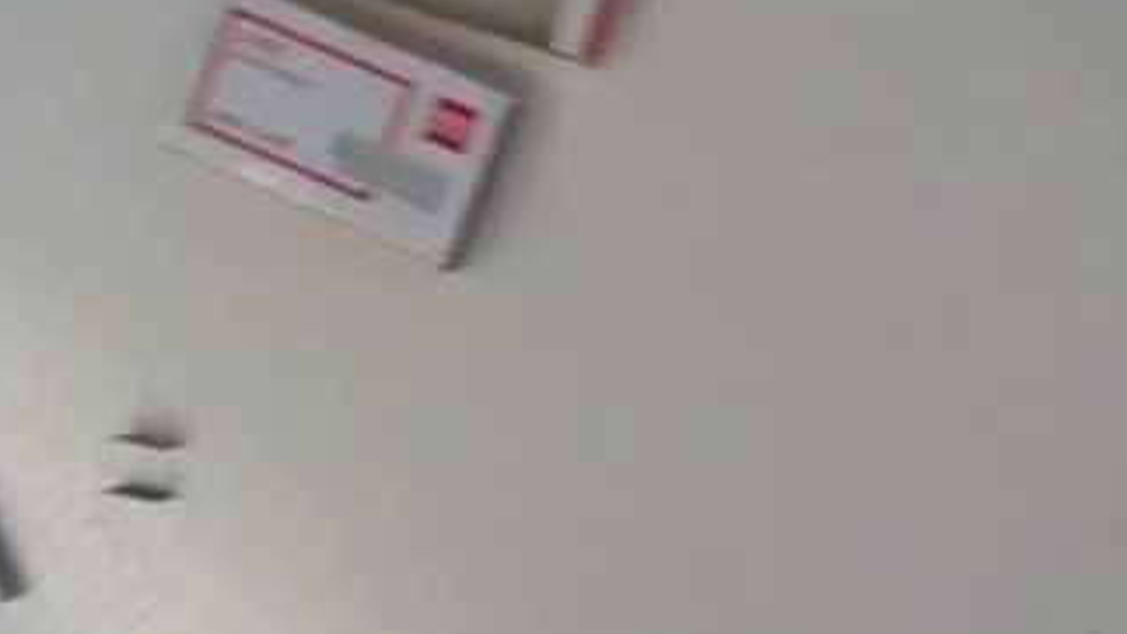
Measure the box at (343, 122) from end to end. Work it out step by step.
Actual size ≈ 6.6 cm
Edges: (200, 59), (486, 185)
Apparent size = √((486 − 200)² + (185 − 59)²) = 313 px
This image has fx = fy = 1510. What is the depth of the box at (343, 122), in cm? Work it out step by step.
Distance from the camera = focal length × actual size / apparent size = 1510 × 6.6 / 313 = 31.8 cm
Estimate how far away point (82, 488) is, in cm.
34.4
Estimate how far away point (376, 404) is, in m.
0.335
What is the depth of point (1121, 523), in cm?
32.3
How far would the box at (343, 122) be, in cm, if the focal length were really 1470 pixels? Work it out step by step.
Distance from the camera = focal length × actual size / apparent size = 1470 × 6.6 / 313 = 31.0 cm
